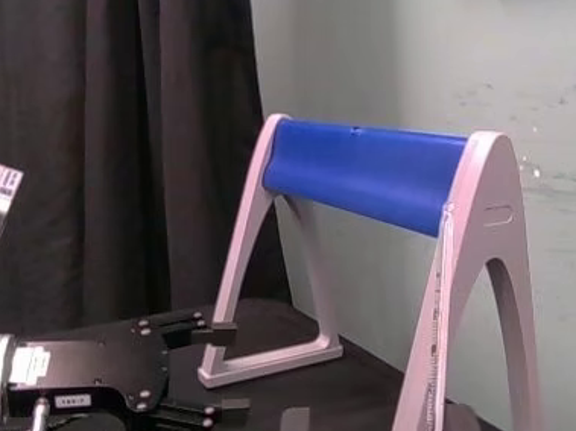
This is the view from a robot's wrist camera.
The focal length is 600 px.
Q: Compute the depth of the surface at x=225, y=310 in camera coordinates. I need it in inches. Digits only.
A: 23.6
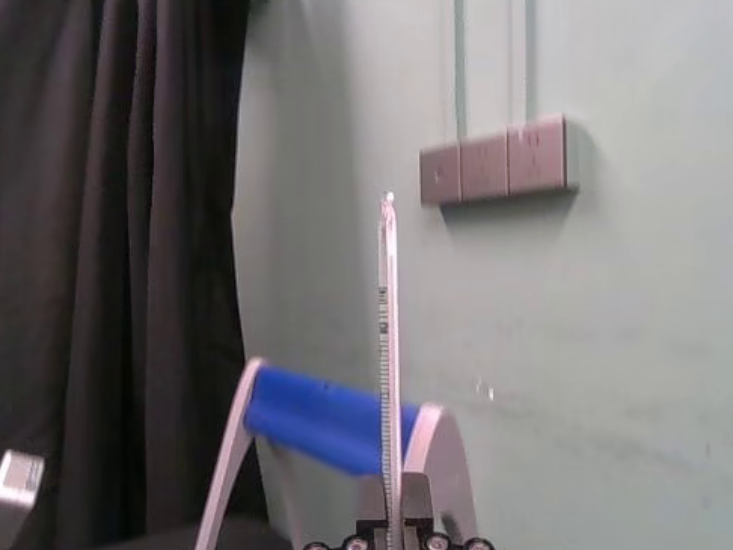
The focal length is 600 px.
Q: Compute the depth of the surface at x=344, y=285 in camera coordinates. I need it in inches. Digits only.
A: 45.7
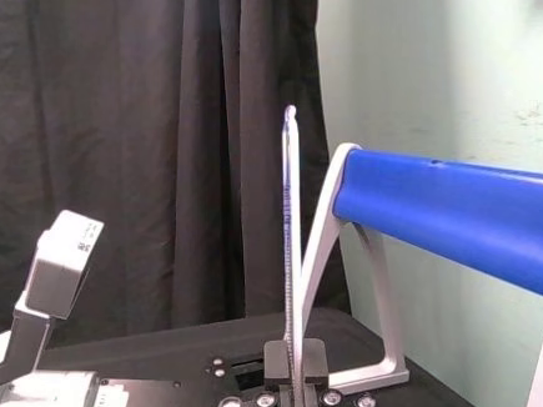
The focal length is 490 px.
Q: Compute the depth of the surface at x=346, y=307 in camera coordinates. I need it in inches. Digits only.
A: 46.8
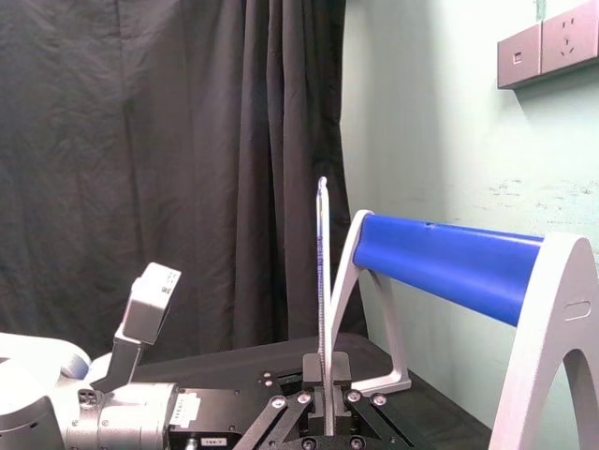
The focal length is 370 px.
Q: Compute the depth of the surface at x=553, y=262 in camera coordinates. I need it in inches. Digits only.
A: 9.8
